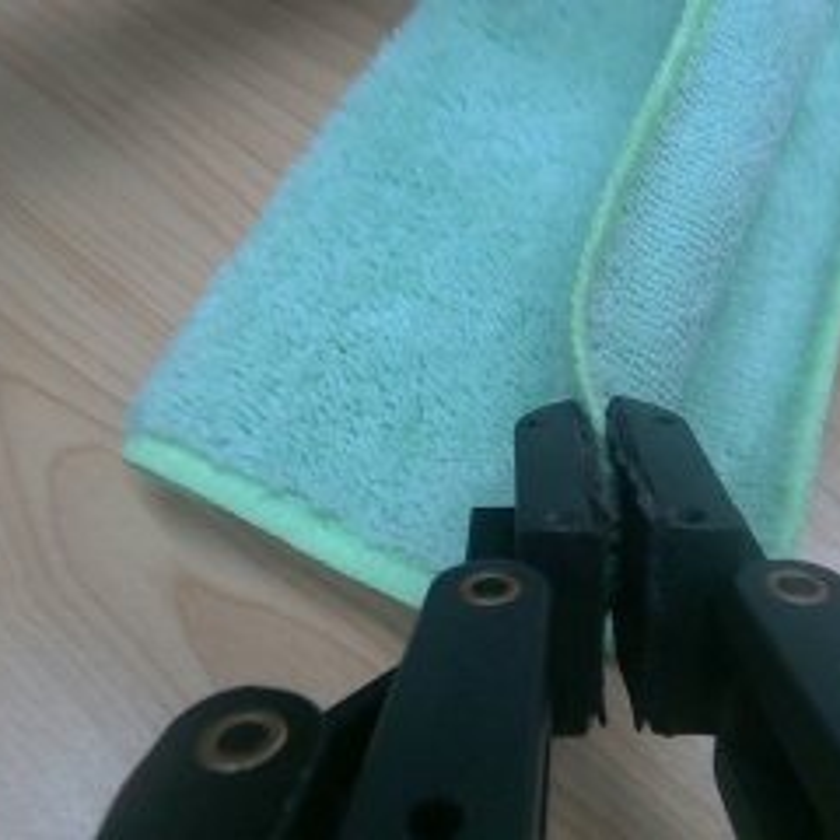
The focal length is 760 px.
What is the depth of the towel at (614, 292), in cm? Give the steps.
Actual size ~ 12.4 cm
Edge pixels: (261, 218), (839, 339)
Size in pixels = sqrt((839 - 261)**2 + (339 - 218)**2) = 591 px
Depth = focal length * actual size / size in pixels = 760 * 12.4 / 591 = 15.9 cm
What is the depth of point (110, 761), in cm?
12.6
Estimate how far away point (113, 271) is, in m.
0.18
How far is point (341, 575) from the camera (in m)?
0.13
